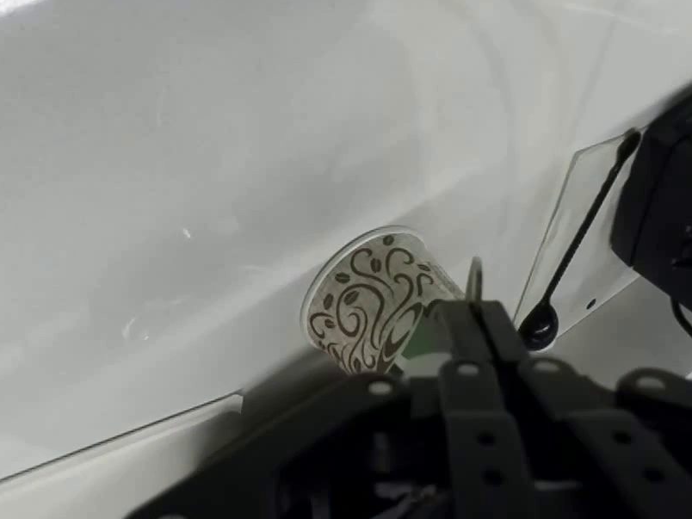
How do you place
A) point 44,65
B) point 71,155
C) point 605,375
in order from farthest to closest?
point 605,375 > point 71,155 > point 44,65

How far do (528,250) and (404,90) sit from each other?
0.211 m

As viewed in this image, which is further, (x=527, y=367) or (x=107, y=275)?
(x=107, y=275)

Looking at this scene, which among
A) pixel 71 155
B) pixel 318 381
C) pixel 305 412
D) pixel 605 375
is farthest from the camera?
pixel 605 375

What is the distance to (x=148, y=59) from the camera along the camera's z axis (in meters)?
0.209

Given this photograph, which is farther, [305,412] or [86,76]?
[86,76]

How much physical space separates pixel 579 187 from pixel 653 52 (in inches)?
3.80

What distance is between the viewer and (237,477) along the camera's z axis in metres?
0.095

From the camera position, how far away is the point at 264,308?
1.059ft

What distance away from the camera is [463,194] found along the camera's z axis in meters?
0.363

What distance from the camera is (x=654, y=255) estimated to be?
49.1 cm

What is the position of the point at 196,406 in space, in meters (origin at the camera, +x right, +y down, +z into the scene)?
(-0.080, 0.079, 0.341)

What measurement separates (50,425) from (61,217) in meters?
0.113

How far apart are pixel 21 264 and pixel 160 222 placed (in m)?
0.051

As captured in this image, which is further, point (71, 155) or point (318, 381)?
point (318, 381)

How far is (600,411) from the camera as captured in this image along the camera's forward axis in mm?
104

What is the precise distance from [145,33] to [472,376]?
5.99 inches

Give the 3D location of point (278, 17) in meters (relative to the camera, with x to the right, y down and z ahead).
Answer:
(-0.024, -0.086, 0.226)

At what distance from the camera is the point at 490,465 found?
91mm

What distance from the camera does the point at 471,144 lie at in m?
0.337

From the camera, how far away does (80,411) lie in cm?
29.1

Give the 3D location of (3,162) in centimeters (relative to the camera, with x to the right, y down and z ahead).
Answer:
(-10.8, -3.1, 20.2)

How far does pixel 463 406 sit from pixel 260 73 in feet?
0.543
